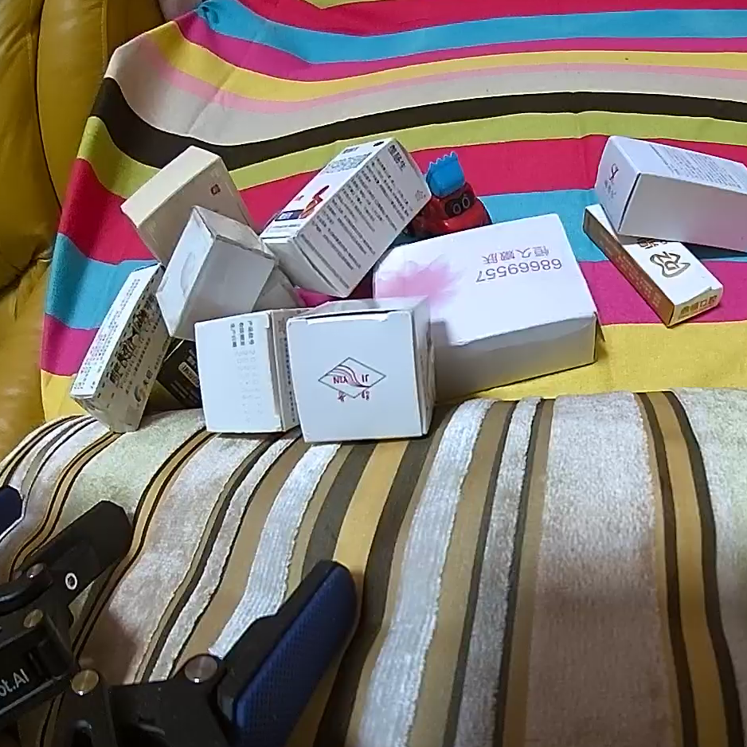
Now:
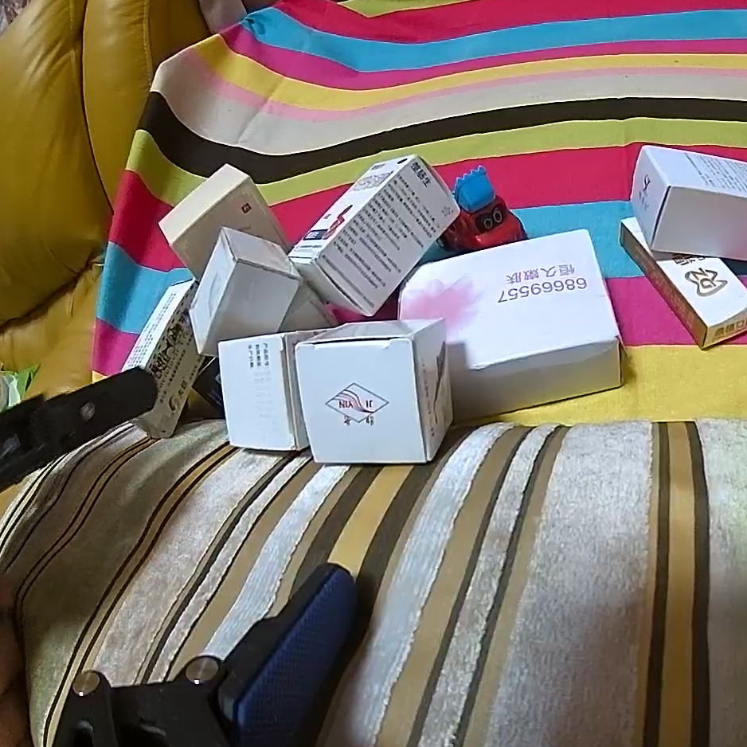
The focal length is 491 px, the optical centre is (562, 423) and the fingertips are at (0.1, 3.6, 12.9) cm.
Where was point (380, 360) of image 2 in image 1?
[378, 333]
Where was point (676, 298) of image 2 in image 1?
[642, 280]
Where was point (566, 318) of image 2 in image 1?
[544, 296]
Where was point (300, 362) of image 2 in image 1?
[291, 338]
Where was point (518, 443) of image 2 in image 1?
[509, 412]
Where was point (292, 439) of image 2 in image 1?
[278, 420]
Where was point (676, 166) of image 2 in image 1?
[643, 156]
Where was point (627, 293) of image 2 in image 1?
[594, 276]
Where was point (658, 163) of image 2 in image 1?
[626, 152]
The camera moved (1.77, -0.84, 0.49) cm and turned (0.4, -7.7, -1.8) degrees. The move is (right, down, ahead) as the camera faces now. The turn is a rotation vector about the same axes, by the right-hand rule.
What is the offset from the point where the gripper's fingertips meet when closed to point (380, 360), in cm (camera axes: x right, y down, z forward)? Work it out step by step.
Match in image 1: (378, 333)
Lens distortion: small
Without the rotation = (378, 333) rotated by (-0.4, 7.7, 1.8) degrees = (453, 336)
Parallax in x = 453 - 380 = 73 px
Pixels from centre = 453 - 562 = -109 px
Depth = (focal length × move right - pixels from centre × move ahead) / parallax = (491 × 1.77 - (-109) × 0.49) / 73 = (869.07 - (-53.41)) / 73 = 922.48 / 73 = 12.6 cm
Right of the camera ≈ -4.9 cm
Down from the camera ≈ -1.7 cm
Offset = (right, down, depth) - fingertips = (-4.9, -1.7, 12.6) - (0.1, 3.6, 12.9) = (-5.0, -5.3, -0.3) cm
Would closing now pinch that exact spot? no
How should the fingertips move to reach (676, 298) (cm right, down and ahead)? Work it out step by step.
Match in image 1: (642, 280)
Lens distortion: small
Without the rotation = (642, 280) rotated by (-0.4, 7.7, 1.8) degrees = (716, 283)
Parallax in x = 716 - 676 = 40 px
Pixels from centre = 716 - 562 = 154 px
Depth = (focal length × move right - pixels from centre × move ahead) / parallax = (491 × 1.77 - 154 × 0.49) / 40 = (869.07 - 75.46) / 40 = 793.61 / 40 = 19.8 cm
Right of the camera ≈ 4.8 cm
Down from the camera ≈ -5.3 cm
Offset = (right, down, depth) - fingertips = (4.8, -5.3, 19.8) - (0.1, 3.6, 12.9) = (4.7, -8.9, 6.9) cm
Would closing now pinch that exact spot? no
